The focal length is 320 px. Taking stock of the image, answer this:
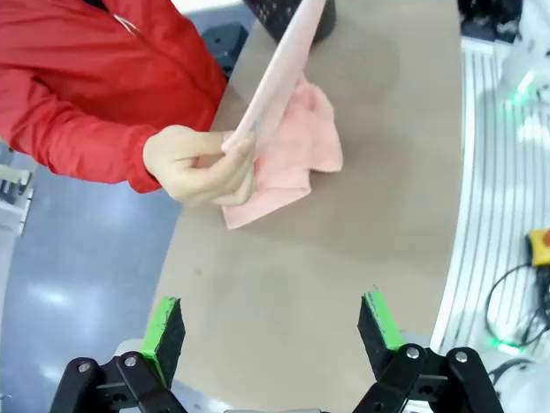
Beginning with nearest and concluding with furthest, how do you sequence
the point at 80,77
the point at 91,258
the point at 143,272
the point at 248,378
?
the point at 80,77 → the point at 248,378 → the point at 143,272 → the point at 91,258

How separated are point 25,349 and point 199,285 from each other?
272.4 cm

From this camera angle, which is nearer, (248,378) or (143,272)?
(248,378)

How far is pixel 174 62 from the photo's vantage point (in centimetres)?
64.0

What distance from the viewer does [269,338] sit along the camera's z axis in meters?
0.600

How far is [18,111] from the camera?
410mm

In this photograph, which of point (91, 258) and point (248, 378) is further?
point (91, 258)

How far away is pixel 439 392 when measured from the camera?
0.303 ft

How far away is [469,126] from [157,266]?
1707mm

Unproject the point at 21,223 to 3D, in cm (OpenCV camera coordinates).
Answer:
(-249.4, 15.2, 245.9)

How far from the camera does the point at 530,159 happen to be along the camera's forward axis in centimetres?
63.9

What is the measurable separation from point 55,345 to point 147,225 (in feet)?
4.362

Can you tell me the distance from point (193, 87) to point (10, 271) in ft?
10.119

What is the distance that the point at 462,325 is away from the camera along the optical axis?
1.971ft

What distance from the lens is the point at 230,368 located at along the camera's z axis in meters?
0.605

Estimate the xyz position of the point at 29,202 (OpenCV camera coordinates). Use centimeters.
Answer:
(-240.0, -5.6, 249.4)

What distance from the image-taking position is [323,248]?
0.617m

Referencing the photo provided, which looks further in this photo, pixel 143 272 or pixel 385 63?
pixel 143 272

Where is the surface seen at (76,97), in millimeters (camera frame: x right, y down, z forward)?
(-381, -211, 510)

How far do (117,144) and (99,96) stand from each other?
0.242 meters

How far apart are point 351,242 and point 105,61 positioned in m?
0.590

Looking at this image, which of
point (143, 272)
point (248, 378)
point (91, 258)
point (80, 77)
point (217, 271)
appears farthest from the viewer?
point (91, 258)

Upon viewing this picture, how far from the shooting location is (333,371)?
21.33 inches
